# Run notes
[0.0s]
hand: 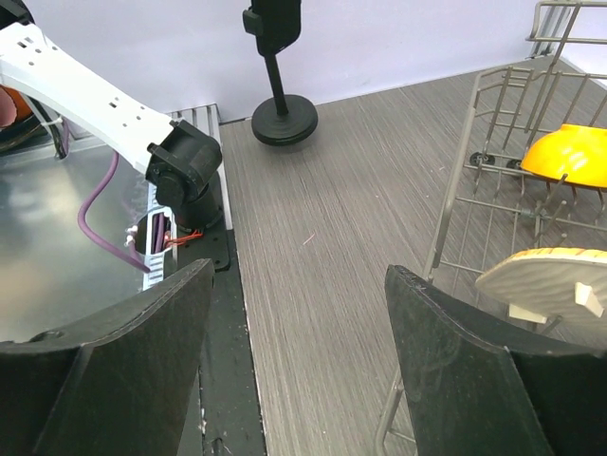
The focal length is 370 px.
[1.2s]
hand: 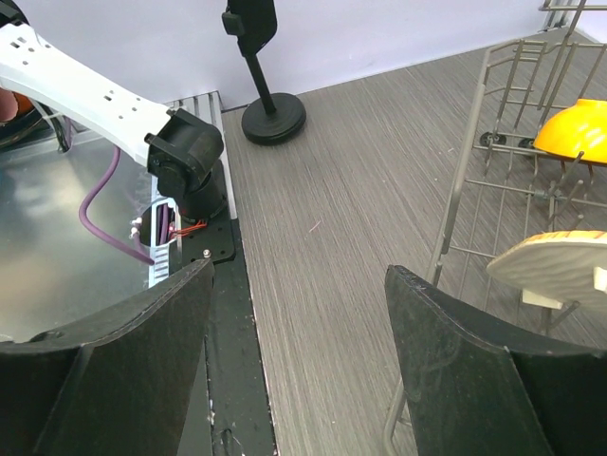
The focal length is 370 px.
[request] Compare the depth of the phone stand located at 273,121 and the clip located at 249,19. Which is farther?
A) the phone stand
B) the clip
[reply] A) the phone stand
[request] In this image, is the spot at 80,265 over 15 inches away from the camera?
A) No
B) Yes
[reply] B) Yes
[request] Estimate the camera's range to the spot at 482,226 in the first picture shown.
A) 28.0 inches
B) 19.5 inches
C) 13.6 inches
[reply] B) 19.5 inches
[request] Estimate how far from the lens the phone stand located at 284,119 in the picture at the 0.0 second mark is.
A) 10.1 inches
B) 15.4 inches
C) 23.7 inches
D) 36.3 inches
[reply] C) 23.7 inches
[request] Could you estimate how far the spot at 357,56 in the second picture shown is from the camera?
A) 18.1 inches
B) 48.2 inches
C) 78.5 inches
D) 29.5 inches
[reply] D) 29.5 inches
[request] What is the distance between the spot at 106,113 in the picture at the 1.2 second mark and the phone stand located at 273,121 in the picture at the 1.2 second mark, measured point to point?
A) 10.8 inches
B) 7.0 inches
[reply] A) 10.8 inches
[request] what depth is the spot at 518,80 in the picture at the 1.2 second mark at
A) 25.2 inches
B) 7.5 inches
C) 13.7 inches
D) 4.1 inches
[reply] A) 25.2 inches
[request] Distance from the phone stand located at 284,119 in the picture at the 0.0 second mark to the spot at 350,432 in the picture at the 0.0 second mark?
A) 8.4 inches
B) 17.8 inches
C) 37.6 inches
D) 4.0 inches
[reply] B) 17.8 inches
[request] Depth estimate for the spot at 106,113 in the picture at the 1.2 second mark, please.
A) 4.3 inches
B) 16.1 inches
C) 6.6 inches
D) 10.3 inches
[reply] B) 16.1 inches
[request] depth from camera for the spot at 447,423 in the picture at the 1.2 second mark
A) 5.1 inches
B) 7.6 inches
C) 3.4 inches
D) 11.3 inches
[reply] C) 3.4 inches
